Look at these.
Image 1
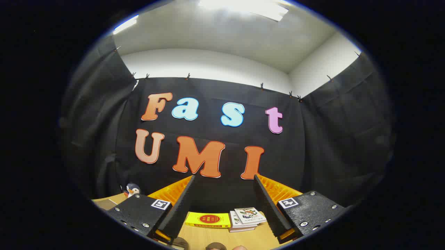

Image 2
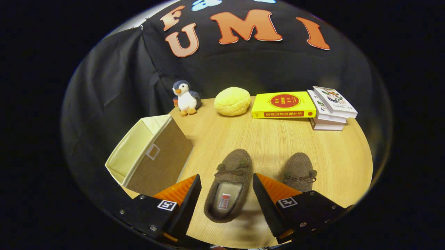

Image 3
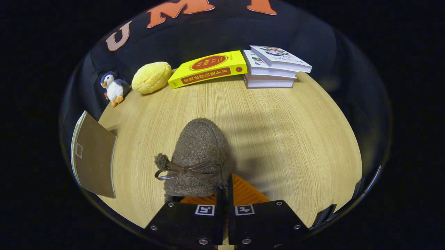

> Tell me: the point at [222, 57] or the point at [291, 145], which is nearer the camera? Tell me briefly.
Closer: the point at [291, 145]
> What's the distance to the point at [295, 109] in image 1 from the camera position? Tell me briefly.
Somewhere near 1060 mm.
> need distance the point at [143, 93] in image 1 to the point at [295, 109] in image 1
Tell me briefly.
They're about 1693 mm apart.
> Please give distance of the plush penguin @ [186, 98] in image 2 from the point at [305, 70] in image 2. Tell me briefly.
Somewhere around 681 mm.
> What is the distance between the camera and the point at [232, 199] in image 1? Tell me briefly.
Looks like 683 mm.
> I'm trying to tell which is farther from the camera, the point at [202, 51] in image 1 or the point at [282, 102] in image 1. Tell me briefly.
The point at [202, 51] in image 1, it's more distant.
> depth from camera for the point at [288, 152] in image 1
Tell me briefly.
Depth: 866 mm.
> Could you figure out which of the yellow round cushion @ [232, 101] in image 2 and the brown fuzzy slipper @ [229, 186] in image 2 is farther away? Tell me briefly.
The farther one is the yellow round cushion.
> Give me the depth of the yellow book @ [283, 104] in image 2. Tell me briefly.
Maybe 415 mm.
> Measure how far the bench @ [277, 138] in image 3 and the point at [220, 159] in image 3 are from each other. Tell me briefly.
Roughly 139 mm in a straight line.
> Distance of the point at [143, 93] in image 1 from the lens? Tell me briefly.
963 mm.
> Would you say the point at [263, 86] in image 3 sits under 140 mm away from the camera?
no
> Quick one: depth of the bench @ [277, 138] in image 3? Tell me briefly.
Roughly 208 mm from the viewpoint.
